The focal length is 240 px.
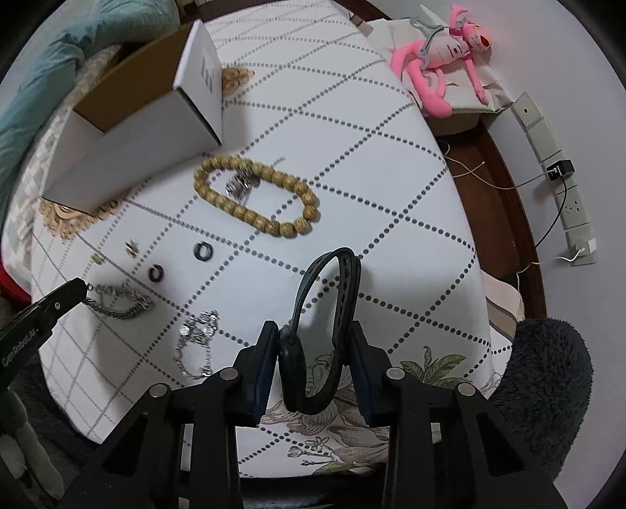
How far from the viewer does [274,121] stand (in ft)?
0.529

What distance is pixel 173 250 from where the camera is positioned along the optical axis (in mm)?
157

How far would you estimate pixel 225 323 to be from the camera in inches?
5.86

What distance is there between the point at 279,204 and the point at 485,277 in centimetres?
19.3

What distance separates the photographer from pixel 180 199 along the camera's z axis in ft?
0.527

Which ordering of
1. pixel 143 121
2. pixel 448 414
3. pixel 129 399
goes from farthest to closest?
1. pixel 129 399
2. pixel 143 121
3. pixel 448 414

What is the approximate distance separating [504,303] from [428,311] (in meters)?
0.110

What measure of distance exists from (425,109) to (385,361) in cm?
51.3

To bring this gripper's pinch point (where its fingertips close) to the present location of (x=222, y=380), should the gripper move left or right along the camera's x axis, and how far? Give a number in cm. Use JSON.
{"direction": "left", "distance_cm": 3.2}

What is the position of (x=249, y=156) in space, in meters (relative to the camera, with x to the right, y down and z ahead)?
(-0.045, -0.080, 0.160)

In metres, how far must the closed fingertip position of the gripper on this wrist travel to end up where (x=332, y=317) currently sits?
0.020

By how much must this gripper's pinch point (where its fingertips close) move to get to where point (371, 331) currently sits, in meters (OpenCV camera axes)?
(0.036, 0.004, 0.012)

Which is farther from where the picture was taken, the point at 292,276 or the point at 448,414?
the point at 292,276

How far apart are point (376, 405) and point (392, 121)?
0.182 m

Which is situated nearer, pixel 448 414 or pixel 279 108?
pixel 448 414

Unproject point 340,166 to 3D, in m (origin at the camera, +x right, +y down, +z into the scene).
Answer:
(0.019, -0.067, 0.153)

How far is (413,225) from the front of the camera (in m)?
0.145

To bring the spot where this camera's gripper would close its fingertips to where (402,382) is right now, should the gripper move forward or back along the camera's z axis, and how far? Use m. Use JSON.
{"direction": "back", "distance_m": 0.058}

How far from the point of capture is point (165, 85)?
90mm

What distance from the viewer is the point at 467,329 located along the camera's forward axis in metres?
0.134

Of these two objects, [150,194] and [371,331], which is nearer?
[371,331]

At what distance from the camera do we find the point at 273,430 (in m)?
0.139

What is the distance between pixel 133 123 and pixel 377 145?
16.8 centimetres

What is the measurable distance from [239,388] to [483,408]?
8.3 cm

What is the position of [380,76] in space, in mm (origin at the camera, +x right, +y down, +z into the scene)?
(61, -169, 159)

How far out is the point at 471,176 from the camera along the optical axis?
1.881 ft

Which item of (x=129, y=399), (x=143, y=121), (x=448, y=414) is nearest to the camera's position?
(x=448, y=414)
